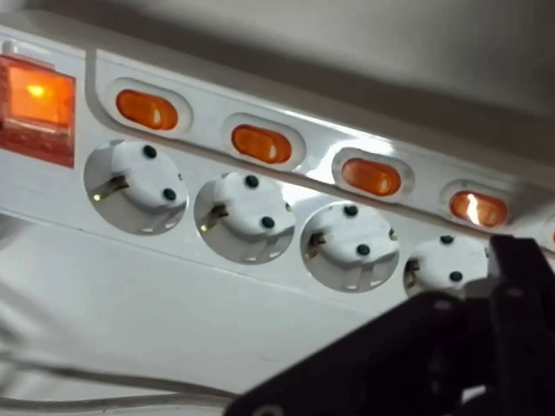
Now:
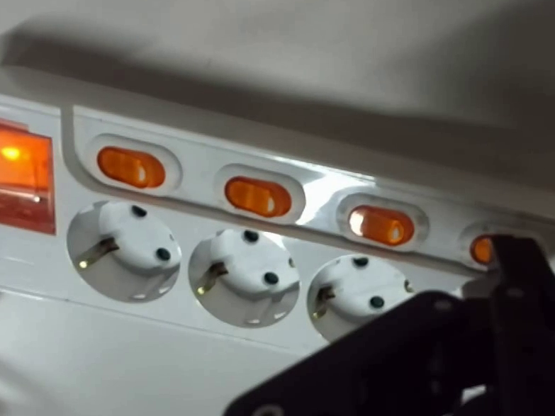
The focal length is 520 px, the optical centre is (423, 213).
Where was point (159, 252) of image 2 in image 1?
[165, 192]
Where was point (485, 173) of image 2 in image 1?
[469, 138]
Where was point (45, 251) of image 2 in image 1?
[62, 183]
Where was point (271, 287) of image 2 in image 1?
[267, 230]
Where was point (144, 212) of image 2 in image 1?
[155, 154]
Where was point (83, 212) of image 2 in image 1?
[100, 148]
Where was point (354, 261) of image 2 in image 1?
[345, 209]
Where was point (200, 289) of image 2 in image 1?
[203, 227]
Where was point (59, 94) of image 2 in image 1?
[83, 39]
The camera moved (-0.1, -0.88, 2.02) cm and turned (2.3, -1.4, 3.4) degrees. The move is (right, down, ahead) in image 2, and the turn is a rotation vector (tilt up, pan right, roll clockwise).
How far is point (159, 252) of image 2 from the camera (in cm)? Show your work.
In image 1: (165, 192)
Lens distortion: small
With the camera's turn undone = (165, 192) rotated by (-2.3, 1.4, -3.4) degrees = (181, 228)
Disparity in y = 228 - 252 = -24 px
Pixels from centre = 228 - 213 = 15 px
Depth = (focal length * move down - pixels from centre * move ahead) / disparity = (520 * (-0.88) - 15 * 2.02) / (-24) = (-457.6 - 30.3) / (-24) = -487.9 / (-24) = 20.3 cm
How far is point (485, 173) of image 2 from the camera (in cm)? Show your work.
In image 1: (469, 138)
Lens distortion: small
With the camera's turn undone = (469, 138) rotated by (-2.3, 1.4, -3.4) degrees = (478, 156)
Disparity in y = 156 - 173 = -17 px
Pixels from centre = 156 - 213 = -57 px
Depth = (focal length * move down - pixels from centre * move ahead) / disparity = (520 * (-0.88) - (-57) * 2.02) / (-17) = (-457.6 - (-115.14)) / (-17) = -342.46 / (-17) = 20.1 cm
